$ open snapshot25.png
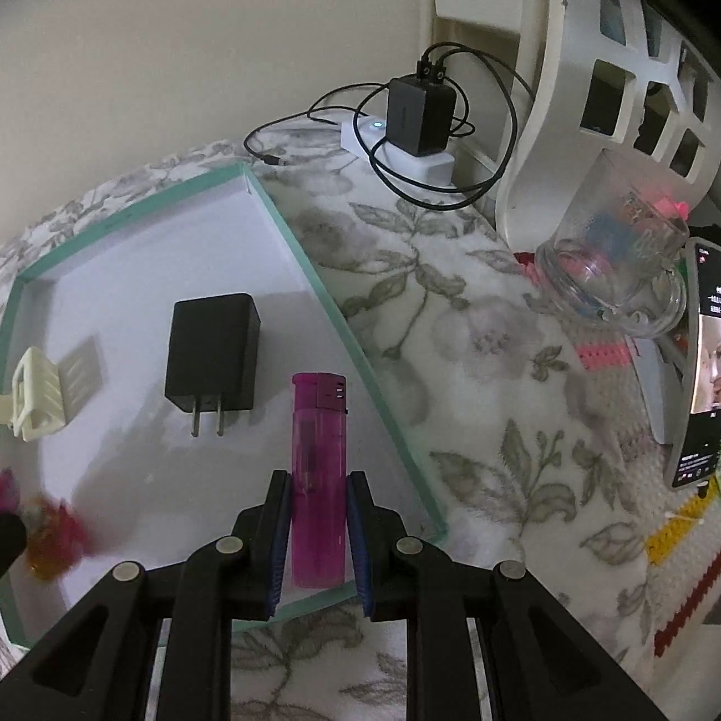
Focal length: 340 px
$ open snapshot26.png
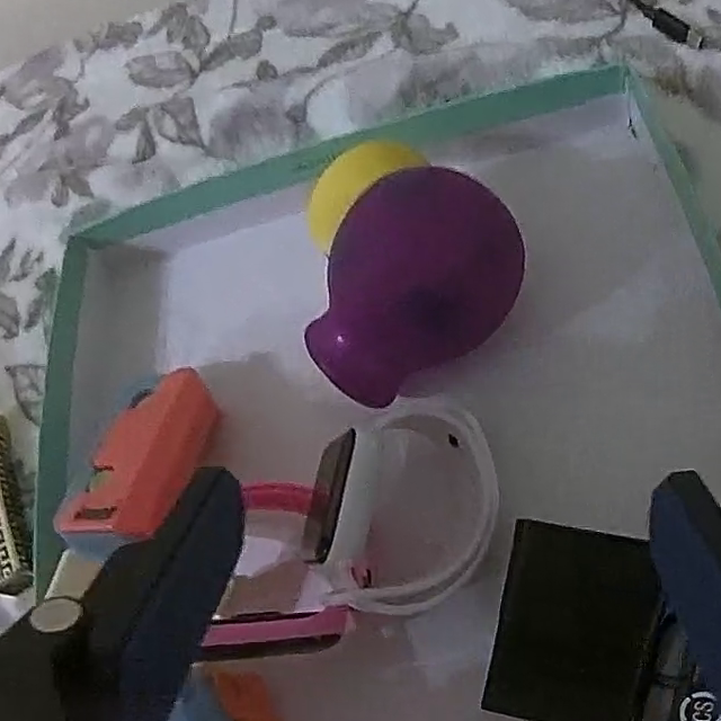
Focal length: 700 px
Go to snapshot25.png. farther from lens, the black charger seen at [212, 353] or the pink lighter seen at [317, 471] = black charger
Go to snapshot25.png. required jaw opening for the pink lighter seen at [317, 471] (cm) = 1.8
